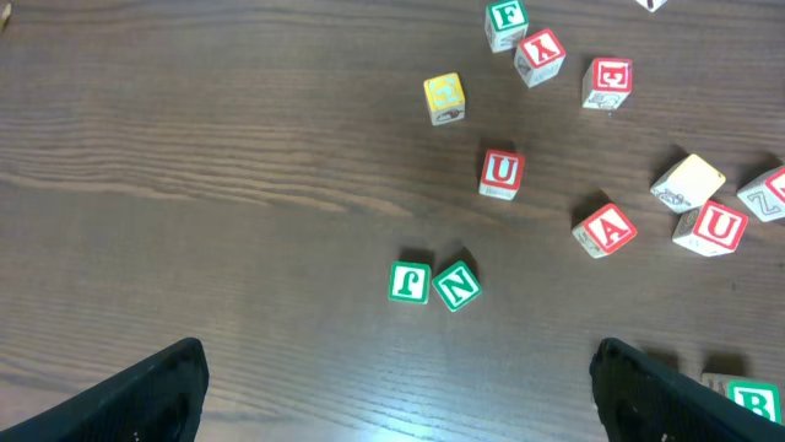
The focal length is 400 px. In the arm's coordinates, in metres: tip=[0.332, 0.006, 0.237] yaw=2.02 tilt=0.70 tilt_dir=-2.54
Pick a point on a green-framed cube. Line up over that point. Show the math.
Green-framed cube: pixel (756, 394)
Where the gripper would land: (430, 330)
Error right in the image ~ 0.220 m
Error up in the image ~ -0.039 m
Image right, in the arm's axes = (cos(yaw), sin(yaw)) = (cos(2.02), sin(2.02)) = (-0.434, 0.901)
Image up, in the arm's axes = (-sin(yaw), cos(yaw)) = (-0.901, -0.434)
Move = error right * image right + error up * image up = 0.220 * (-0.434, 0.901) + (-0.039) * (-0.901, -0.434) = (-0.060, 0.215) m
Goal = tip + move = (0.332, 0.006) + (-0.060, 0.215) = (0.272, 0.221) m
Length of the move = sqrt((-0.060)**2 + 0.215**2) = 0.223 m
Already lined up (within 0.02 m)? 0.223 >= 0.02, so no
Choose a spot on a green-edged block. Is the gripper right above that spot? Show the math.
Green-edged block: pixel (456, 284)
Where the gripper would land: (430, 330)
Error right in the image ~ 0.023 m
Error up in the image ~ 0.036 m
Image right, in the arm's axes = (cos(yaw), sin(yaw)) = (cos(2.02), sin(2.02)) = (-0.434, 0.901)
Image up, in the arm's axes = (-sin(yaw), cos(yaw)) = (-0.901, -0.434)
Move = error right * image right + error up * image up = 0.023 * (-0.434, 0.901) + 0.036 * (-0.901, -0.434) = (-0.042, 0.005) m
Goal = tip + move = (0.332, 0.006) + (-0.042, 0.005) = (0.290, 0.011) m
Length of the move = sqrt((-0.042)**2 + 0.005**2) = 0.042 m
Lined up (within 0.02 m)? 0.042 >= 0.02, so no
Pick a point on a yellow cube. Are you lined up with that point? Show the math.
Yellow cube: pixel (445, 97)
Where the gripper would land: (430, 330)
Error right in the image ~ 0.018 m
Error up in the image ~ 0.193 m
Image right, in the arm's axes = (cos(yaw), sin(yaw)) = (cos(2.02), sin(2.02)) = (-0.434, 0.901)
Image up, in the arm's axes = (-sin(yaw), cos(yaw)) = (-0.901, -0.434)
Move = error right * image right + error up * image up = 0.018 * (-0.434, 0.901) + 0.193 * (-0.901, -0.434) = (-0.182, -0.068) m
Goal = tip + move = (0.332, 0.006) + (-0.182, -0.068) = (0.150, -0.062) m
Length of the move = sqrt((-0.182)**2 + (-0.068)**2) = 0.194 m
Lined up (within 0.02 m)? 0.194 >= 0.02, so no
